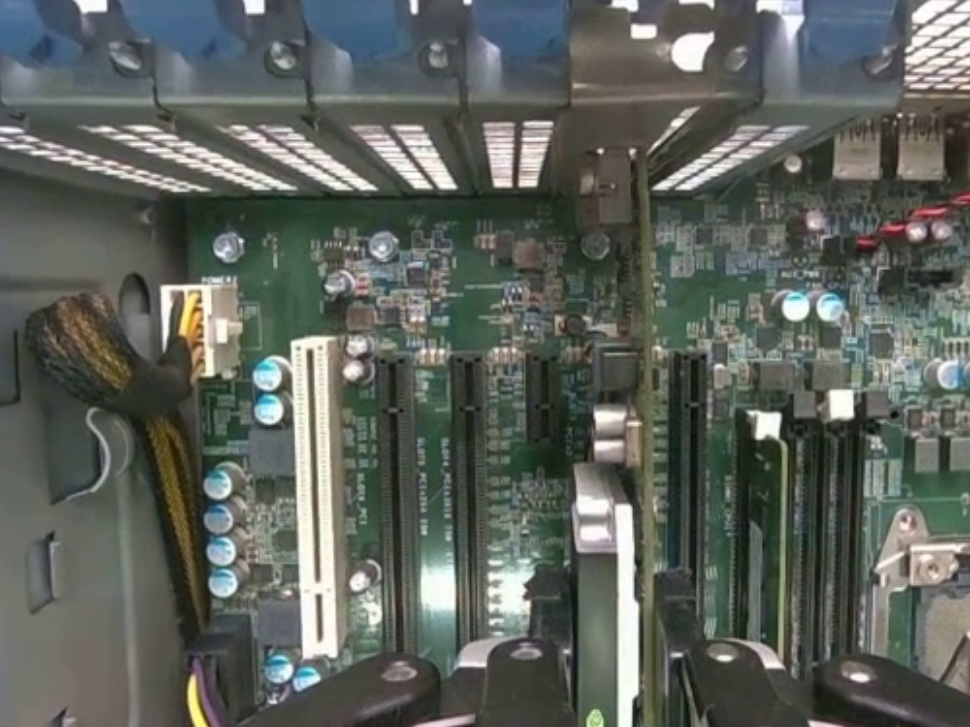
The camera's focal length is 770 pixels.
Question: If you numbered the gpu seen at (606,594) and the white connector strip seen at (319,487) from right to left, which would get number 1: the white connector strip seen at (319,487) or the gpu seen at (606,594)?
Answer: The gpu.

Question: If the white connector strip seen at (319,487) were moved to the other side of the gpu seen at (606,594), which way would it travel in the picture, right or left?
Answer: Right.

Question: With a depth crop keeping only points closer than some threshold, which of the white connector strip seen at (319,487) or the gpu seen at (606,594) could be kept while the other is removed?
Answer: The gpu.

